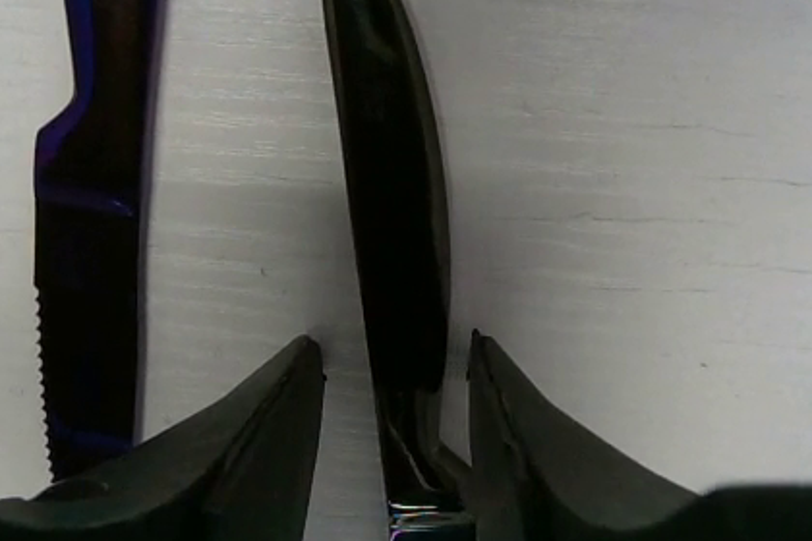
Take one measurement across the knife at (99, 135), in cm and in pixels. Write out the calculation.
Physical span ≈ 1.9 cm
Endpoints: (39, 133), (149, 138)
Span in pixels = √((149 − 39)² + (138 − 133)²) = 110 px
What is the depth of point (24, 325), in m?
0.147
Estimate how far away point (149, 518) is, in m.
0.061
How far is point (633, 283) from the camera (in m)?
0.143
